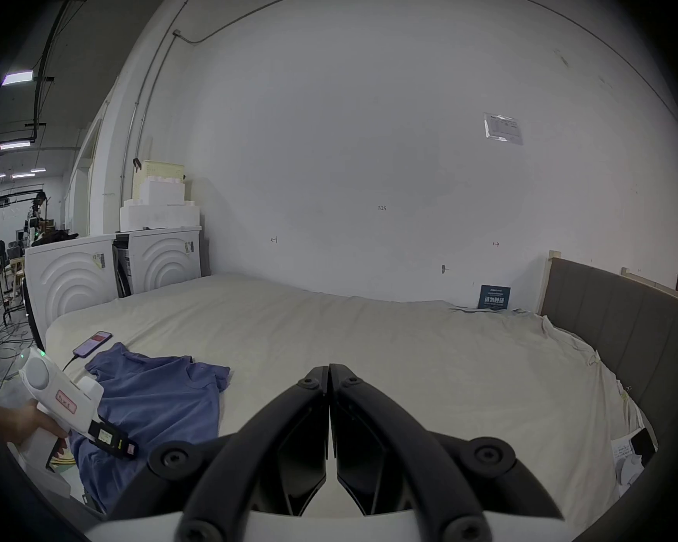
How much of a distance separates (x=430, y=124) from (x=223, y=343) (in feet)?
4.341

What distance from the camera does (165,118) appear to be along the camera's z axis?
141.0cm

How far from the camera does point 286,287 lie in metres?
1.203

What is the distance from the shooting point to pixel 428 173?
0.987 meters

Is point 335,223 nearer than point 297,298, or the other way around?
point 297,298

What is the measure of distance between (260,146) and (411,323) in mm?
1355

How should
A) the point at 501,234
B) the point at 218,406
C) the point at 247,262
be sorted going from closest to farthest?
the point at 218,406 < the point at 501,234 < the point at 247,262

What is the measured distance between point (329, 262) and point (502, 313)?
3.158 feet

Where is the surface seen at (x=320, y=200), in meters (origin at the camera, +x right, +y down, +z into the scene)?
(-0.099, -0.391, 1.184)

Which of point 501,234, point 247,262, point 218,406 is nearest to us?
point 218,406

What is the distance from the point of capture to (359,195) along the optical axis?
1.115 meters

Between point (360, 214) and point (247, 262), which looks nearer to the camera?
point (360, 214)

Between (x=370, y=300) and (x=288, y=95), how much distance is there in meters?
1.368

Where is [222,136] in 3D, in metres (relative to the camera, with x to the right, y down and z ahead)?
(-0.879, -1.023, 1.317)

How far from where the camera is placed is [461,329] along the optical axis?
731 mm

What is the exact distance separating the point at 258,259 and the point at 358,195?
0.753 m

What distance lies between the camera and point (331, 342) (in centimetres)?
64.4

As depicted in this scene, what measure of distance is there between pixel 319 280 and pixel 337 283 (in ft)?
0.348

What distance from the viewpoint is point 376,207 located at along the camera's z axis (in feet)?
3.613

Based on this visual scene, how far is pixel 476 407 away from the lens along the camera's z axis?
0.355 m

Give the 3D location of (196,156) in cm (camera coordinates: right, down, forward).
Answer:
(-117.8, -96.0, 142.6)

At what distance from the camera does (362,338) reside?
0.683 metres

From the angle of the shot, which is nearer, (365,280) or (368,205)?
(368,205)
